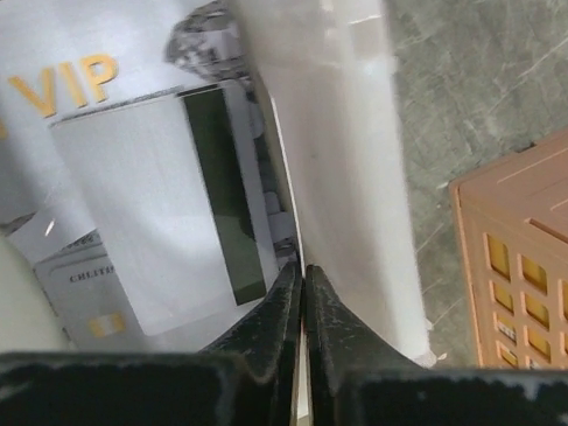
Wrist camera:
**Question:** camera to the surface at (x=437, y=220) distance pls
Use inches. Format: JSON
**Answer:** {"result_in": 8.3}

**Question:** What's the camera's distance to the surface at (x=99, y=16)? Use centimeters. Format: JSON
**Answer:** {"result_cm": 14.2}

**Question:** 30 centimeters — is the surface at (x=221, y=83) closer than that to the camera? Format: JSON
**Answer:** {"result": true}

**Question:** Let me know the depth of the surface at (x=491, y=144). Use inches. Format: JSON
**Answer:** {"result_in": 8.1}

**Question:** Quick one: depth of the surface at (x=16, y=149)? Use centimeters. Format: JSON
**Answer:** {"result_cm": 14.8}

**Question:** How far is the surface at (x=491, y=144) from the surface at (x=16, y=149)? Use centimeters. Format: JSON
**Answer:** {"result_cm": 18.9}

